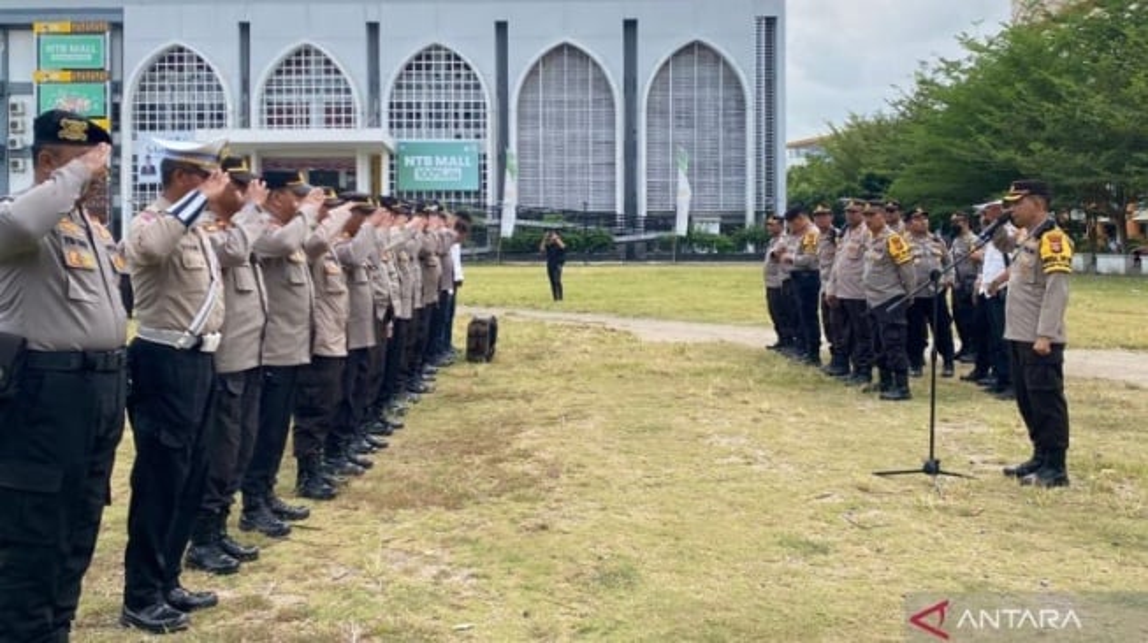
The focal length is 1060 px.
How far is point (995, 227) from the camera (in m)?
6.94
